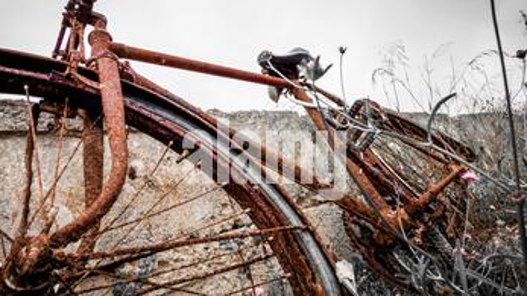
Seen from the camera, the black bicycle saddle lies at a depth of one hundred fifty-one centimetres.
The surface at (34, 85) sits ninety-five centimetres from the camera.
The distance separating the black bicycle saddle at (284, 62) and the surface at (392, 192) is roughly sixty centimetres.
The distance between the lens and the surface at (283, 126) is two hundred centimetres.
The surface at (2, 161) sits one hundred fifty-one centimetres from the camera.
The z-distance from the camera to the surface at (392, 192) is one hundred forty-five centimetres.
